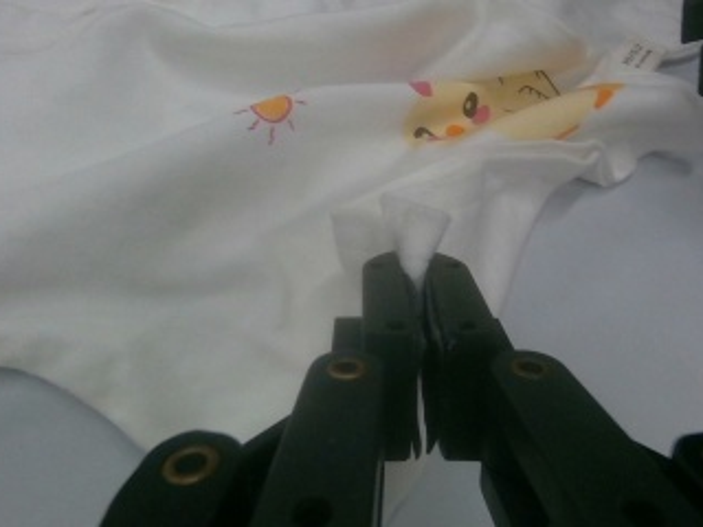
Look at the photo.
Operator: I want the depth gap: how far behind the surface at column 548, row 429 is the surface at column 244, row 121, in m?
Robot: Roughly 0.109m farther from the camera.
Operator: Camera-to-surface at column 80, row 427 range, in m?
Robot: Somewhere near 0.133m.
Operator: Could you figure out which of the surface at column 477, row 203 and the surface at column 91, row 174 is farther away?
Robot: Looks like the surface at column 477, row 203.
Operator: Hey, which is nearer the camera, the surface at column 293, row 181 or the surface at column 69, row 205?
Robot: That would be the surface at column 69, row 205.
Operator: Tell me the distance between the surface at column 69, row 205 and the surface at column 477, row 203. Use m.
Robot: I get 0.144m.
